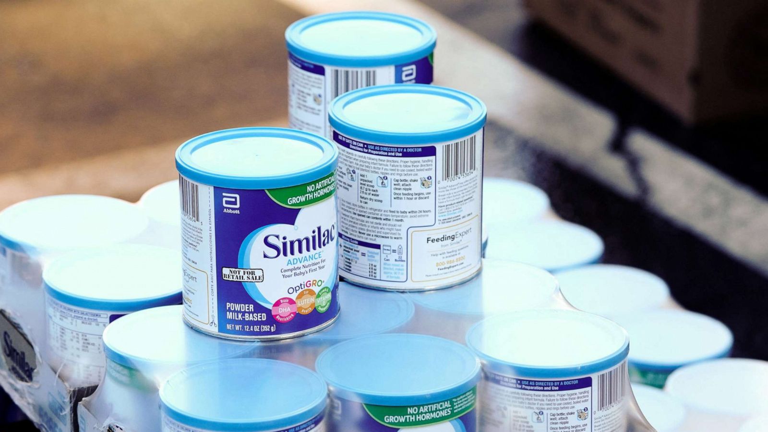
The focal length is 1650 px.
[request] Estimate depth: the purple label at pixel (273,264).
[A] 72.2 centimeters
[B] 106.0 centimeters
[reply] B
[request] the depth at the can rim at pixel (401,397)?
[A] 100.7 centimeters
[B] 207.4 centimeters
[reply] A
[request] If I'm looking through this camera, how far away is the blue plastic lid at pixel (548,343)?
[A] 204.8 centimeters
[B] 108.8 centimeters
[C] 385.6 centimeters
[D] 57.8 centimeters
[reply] B
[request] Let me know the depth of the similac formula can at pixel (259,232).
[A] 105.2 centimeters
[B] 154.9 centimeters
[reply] A
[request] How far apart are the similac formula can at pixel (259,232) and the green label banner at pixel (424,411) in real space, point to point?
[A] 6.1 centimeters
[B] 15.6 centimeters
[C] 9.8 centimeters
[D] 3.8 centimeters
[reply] B
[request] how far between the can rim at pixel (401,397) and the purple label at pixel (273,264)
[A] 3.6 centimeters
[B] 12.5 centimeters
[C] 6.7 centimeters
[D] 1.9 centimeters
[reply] B
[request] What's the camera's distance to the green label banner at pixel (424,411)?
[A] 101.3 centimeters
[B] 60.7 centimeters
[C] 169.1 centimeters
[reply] A
